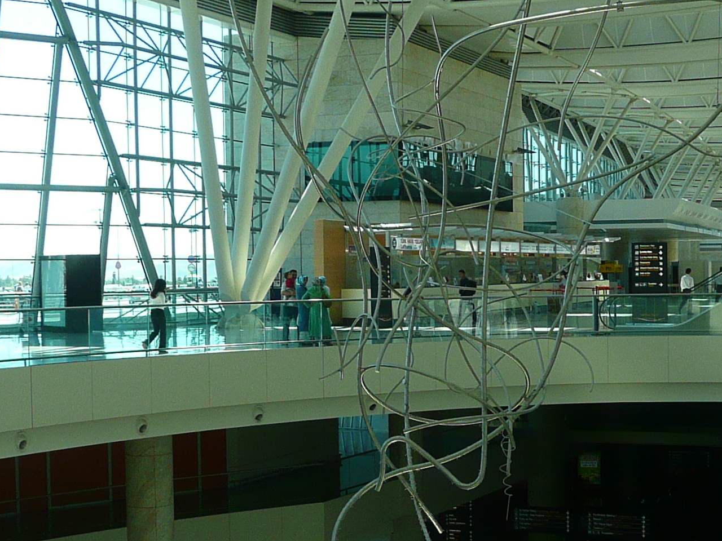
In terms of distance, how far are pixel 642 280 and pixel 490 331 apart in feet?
85.7

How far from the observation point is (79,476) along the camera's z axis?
25.3 metres

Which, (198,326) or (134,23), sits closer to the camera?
(198,326)

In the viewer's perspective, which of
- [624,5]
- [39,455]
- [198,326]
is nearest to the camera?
[624,5]

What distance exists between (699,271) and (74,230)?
47107 millimetres

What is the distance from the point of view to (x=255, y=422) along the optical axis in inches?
704

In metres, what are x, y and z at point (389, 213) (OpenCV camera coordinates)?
(0.76, -1.45, 32.46)

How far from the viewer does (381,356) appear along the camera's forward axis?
2876 millimetres

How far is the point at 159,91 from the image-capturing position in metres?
31.8

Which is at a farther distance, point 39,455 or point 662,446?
point 662,446

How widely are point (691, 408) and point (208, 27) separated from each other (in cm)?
1567

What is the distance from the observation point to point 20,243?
29.0 meters

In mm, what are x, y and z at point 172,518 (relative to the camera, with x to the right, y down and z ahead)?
(-2721, 3629, 18600)

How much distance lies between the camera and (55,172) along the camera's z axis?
97.1ft

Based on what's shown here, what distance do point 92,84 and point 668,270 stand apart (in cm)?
2164

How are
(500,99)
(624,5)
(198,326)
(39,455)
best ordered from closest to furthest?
(624,5), (198,326), (39,455), (500,99)

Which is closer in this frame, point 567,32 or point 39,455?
point 39,455

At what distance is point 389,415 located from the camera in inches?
126

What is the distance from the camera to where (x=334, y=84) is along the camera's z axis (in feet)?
112

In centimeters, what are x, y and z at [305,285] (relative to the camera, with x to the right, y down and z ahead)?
(-117, 34, 2766)

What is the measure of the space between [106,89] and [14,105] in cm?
248

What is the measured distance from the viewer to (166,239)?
106ft

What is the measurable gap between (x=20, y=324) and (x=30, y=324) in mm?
146
